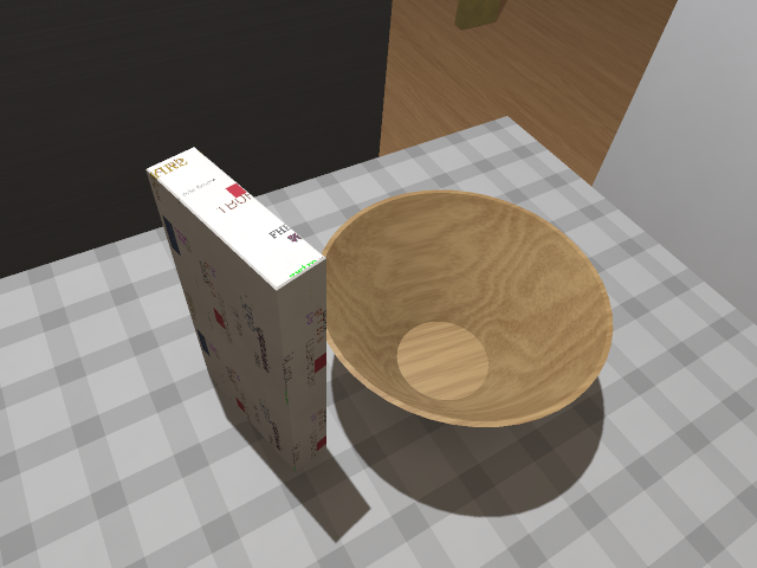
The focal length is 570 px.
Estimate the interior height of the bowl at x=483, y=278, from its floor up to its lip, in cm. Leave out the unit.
8.4

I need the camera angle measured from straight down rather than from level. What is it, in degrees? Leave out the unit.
40

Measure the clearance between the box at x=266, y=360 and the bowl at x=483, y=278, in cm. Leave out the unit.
1.4

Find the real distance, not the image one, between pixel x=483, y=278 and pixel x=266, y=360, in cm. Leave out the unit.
21.1

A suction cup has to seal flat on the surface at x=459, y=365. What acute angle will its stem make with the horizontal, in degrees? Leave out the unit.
90

